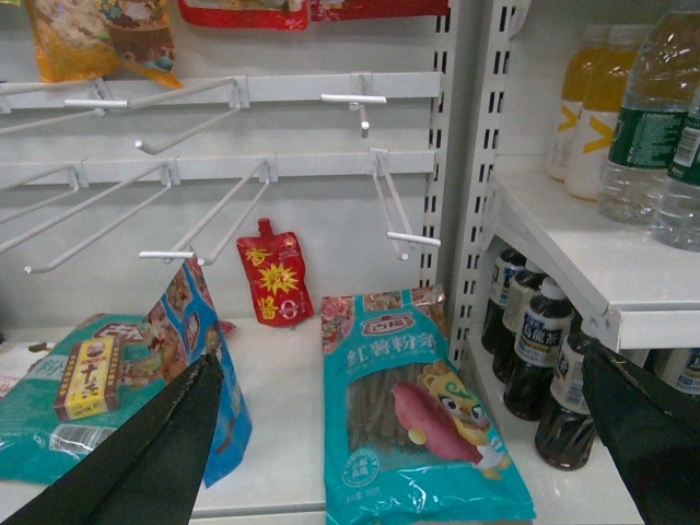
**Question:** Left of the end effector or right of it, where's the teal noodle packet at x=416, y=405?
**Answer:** right

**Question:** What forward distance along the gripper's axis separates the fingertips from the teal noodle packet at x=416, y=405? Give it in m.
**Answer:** 0.286 metres

